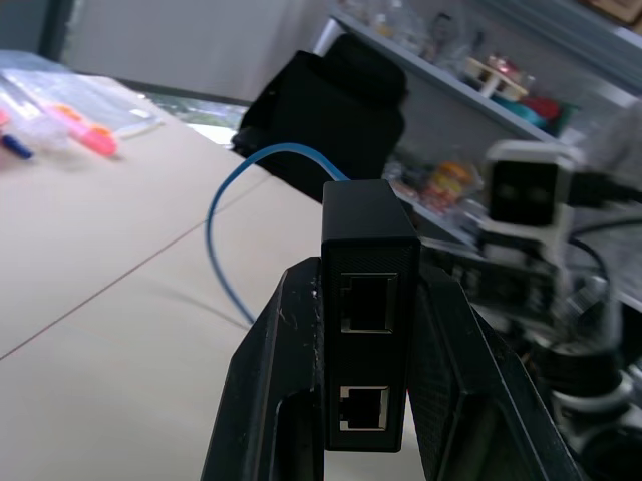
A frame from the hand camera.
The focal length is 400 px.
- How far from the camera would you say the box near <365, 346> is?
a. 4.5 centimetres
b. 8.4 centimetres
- b
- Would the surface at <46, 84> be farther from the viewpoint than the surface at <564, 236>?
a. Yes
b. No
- a
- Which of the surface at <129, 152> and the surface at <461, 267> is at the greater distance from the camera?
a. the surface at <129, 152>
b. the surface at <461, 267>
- a
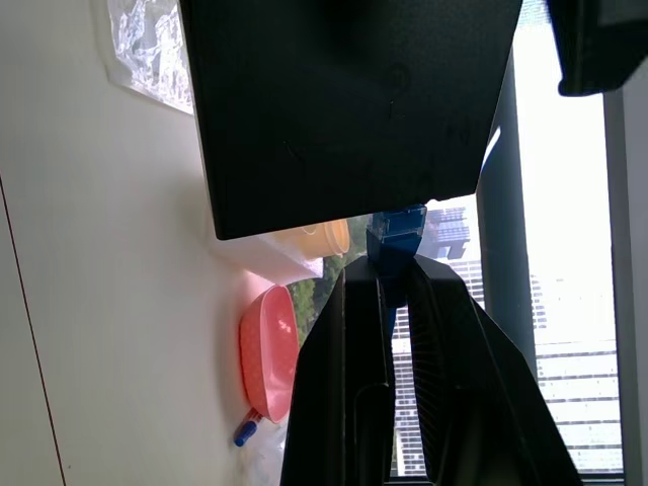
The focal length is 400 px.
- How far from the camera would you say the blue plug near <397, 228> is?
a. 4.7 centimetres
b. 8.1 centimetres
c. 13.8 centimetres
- b
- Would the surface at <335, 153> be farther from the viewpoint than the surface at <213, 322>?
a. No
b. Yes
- a
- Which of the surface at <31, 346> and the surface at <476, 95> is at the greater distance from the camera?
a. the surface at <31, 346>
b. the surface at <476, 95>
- a
